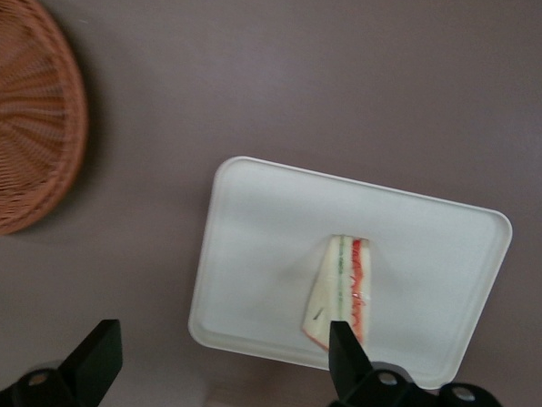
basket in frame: True
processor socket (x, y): No processor socket in this image
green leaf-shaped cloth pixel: Not in view
